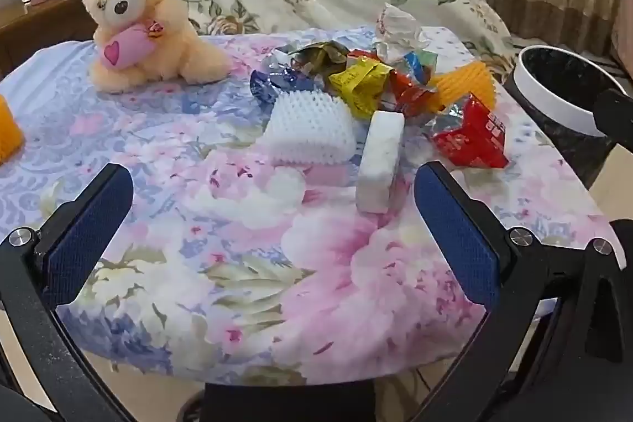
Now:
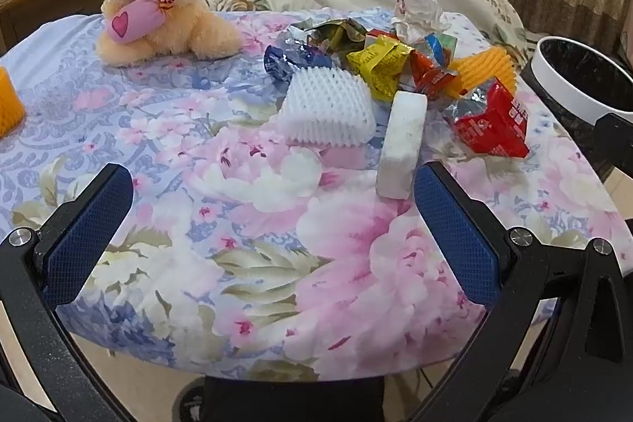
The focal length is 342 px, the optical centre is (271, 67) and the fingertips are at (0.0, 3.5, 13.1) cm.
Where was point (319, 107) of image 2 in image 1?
[301, 129]
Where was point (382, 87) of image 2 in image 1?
[363, 106]
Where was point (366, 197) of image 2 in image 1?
[347, 212]
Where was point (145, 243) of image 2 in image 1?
[142, 259]
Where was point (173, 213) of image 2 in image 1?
[166, 232]
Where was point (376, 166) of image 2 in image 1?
[356, 183]
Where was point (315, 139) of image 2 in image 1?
[299, 158]
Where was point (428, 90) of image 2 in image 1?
[408, 107]
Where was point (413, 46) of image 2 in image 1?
[392, 66]
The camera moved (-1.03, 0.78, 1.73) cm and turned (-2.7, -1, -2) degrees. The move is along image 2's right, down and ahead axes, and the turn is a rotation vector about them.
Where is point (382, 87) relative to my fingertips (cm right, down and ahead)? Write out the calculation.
Same point in image 1: (363, 106)
Lens distortion: too large to triangulate
Estimated depth: about 33.9 cm
Right of the camera: about 11.4 cm
Down from the camera: about 2.0 cm
Offset = (right, down, depth) - fingertips = (11.4, 2.0, 33.9) - (0.0, 3.5, 13.1) = (11.4, -1.5, 20.8) cm
Between the fingers? no
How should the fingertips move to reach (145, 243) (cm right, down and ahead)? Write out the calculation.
Same point in image 1: (142, 259)
Lens distortion: too large to triangulate
Estimated depth: about 21.1 cm
Right of the camera: about -9.0 cm
Down from the camera: about 12.6 cm
Offset = (right, down, depth) - fingertips = (-9.0, 12.6, 21.1) - (0.0, 3.5, 13.1) = (-9.0, 9.1, 8.0) cm
Between the fingers? no
